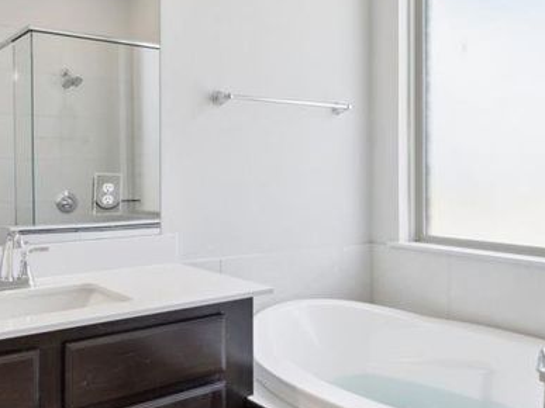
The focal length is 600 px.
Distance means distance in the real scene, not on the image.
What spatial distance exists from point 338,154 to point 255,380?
3.88 feet

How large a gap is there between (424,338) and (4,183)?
5.22ft

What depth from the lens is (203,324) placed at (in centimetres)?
161

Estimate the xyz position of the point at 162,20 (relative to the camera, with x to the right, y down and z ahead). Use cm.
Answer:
(-39, -65, 208)

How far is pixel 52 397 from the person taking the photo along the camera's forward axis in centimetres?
139

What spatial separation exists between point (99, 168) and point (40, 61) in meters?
0.38

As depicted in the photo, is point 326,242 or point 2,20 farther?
point 326,242

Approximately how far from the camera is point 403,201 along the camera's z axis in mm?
2685

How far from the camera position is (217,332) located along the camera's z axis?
5.37 feet

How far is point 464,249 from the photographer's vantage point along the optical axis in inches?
97.3

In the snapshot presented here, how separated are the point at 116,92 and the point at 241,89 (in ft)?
1.70

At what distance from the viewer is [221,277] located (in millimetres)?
1859

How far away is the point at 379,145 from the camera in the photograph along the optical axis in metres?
2.75

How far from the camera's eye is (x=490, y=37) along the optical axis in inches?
93.7

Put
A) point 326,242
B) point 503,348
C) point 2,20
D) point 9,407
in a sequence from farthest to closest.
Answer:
point 326,242 > point 503,348 > point 2,20 > point 9,407

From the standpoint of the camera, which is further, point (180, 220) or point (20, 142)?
point (180, 220)

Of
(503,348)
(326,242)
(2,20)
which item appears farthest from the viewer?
(326,242)

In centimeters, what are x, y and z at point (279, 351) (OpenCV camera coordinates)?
(3, 51, 216)

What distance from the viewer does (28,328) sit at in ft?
4.38

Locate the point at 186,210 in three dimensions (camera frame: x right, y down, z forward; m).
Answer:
(-0.31, 0.02, 2.19)

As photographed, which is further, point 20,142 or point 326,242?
point 326,242

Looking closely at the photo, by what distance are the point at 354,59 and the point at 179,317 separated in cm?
160

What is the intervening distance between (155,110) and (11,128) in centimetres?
47
